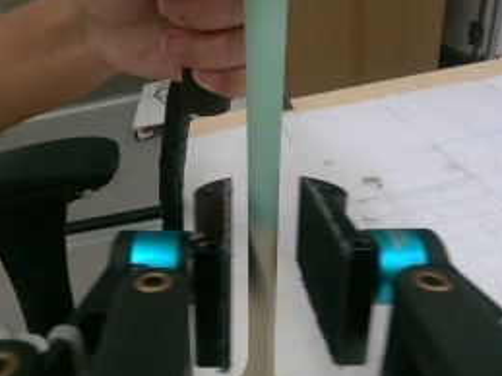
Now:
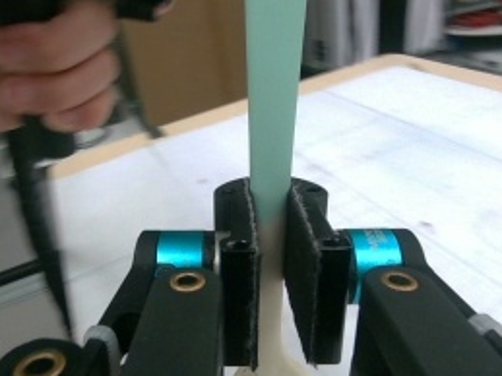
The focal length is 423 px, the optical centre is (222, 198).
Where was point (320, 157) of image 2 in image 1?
[464, 157]
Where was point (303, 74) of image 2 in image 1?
[446, 61]
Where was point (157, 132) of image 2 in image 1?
[289, 105]
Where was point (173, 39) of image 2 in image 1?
[313, 10]
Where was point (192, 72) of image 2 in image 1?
[327, 46]
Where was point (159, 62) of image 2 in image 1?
[295, 33]
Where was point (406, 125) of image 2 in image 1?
out of view
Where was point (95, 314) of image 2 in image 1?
hidden
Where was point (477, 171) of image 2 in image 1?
out of view
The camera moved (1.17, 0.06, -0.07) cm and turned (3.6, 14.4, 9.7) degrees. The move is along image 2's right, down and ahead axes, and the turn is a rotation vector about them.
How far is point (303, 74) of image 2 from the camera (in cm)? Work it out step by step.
In image 1: (446, 61)
Lens distortion: small
With the camera's turn undone = (446, 61) rotated by (-3.6, -14.4, -9.7) degrees = (301, 77)
Disparity in y = 77 - 74 = 3 px, too small to triangulate
Depth by eye ≈ 229.2 cm
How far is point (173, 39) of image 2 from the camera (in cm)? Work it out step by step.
In image 1: (313, 10)
Lens distortion: small
With the camera's turn undone = (313, 10) rotated by (-3.6, -14.4, -9.7) degrees = (175, 40)
Disparity in x = 175 - 173 = 2 px, too small to triangulate
Depth by eye ≈ 174.1 cm
